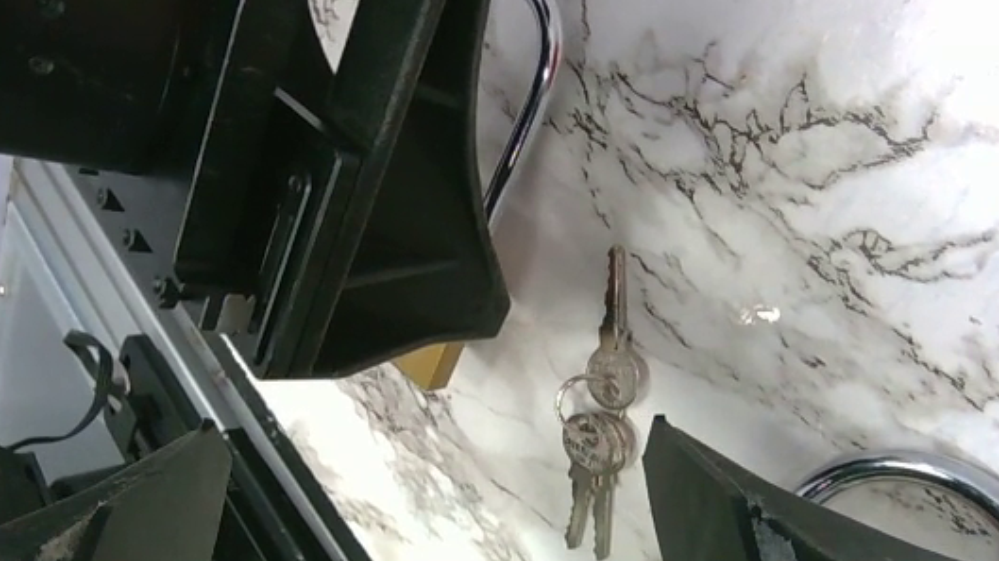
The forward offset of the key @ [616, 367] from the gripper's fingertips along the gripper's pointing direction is 0.05 meters.
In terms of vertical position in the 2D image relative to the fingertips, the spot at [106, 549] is further down.
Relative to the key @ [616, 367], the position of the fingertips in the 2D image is lower.
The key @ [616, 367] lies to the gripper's right.
